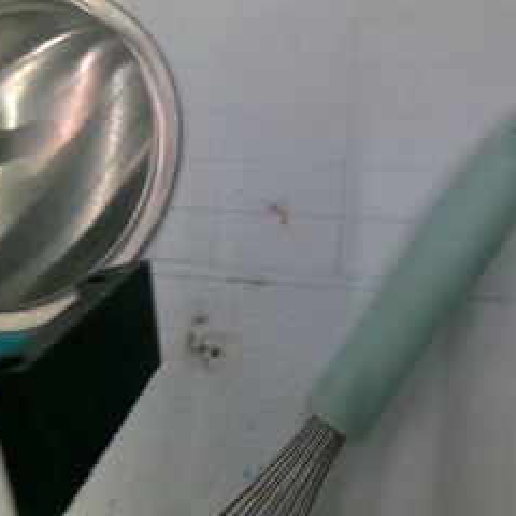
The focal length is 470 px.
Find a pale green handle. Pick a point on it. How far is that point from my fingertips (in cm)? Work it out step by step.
Where the fingertips would meet: at (360, 288), depth ≈ 11.4 cm
Pale green handle: at (474, 218), depth ≈ 14.1 cm
Forward = object depth - fingertip depth = 14.1 - 11.4 = 2.7 cm
Right of the fingertips ≈ 3.7 cm
Down from the fingertips ≈ -2.0 cm
Distance = √(forward² + right² + down²) = √(2.7² + 3.7² + (-2.0)²) = 5.0 cm
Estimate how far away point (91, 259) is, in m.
0.176
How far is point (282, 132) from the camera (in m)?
0.177
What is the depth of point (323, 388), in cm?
14.1
